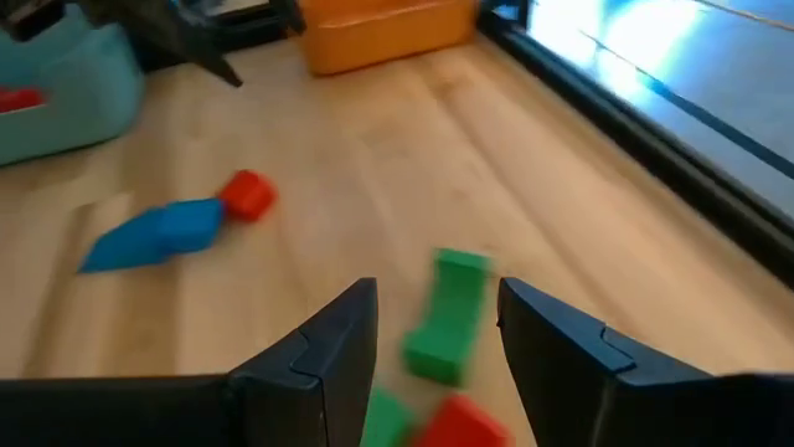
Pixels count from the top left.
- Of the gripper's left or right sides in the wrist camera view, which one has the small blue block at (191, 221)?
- left
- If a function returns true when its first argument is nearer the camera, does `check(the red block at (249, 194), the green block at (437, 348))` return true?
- no
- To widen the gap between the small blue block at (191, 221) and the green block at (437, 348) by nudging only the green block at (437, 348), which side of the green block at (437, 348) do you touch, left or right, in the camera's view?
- left
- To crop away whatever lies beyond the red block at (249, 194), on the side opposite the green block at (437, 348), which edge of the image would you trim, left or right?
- left
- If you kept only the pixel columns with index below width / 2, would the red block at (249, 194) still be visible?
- yes
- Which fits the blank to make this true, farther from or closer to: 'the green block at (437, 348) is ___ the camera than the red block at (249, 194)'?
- closer to
